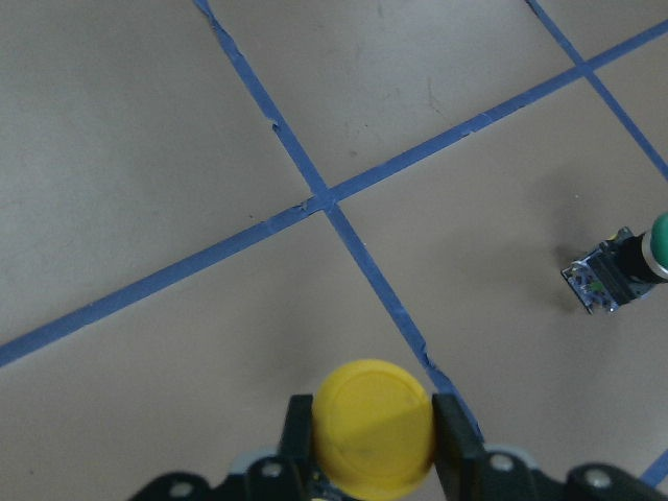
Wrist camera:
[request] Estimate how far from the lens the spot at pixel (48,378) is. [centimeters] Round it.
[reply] The depth is 24 cm.
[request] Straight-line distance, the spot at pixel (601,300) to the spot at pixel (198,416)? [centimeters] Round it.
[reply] Estimated: 24 cm.
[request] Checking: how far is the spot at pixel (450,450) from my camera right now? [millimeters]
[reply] Somewhere near 133 mm.
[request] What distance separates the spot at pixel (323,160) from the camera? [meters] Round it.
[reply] About 0.31 m.
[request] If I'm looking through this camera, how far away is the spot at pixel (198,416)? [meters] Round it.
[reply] I'd say 0.25 m.
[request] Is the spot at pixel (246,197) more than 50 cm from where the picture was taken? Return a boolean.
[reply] false
